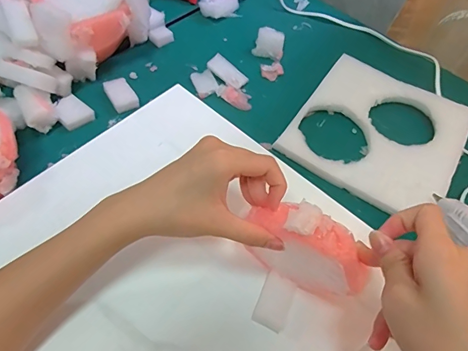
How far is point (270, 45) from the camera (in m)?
0.530
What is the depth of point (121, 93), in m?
0.456
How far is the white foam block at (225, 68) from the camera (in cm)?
49.7
